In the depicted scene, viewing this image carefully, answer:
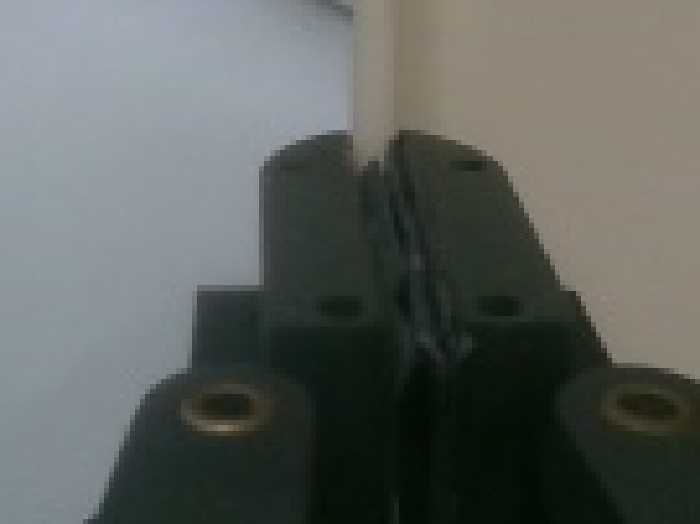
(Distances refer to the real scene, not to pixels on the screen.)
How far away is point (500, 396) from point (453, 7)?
0.174 feet

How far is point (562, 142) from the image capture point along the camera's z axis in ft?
0.358

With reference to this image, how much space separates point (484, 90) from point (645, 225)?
0.78 inches

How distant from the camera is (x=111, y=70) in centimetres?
32.4

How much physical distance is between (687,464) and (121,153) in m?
0.254

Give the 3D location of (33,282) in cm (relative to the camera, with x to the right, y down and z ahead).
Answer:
(-7.3, 0.5, 25.7)

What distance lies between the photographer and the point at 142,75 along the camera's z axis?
0.324 meters

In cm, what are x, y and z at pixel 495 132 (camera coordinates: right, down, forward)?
(1.4, -1.3, 10.8)

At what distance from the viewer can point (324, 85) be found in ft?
1.072

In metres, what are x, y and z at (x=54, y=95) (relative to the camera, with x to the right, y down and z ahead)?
(-0.084, -0.047, 0.311)

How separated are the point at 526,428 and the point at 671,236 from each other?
0.048 meters

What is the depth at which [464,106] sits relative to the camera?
4.25 inches

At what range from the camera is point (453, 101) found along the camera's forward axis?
0.108 m

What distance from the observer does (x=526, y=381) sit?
0.219ft

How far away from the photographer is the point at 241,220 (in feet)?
0.919

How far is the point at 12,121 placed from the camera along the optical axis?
0.301 m
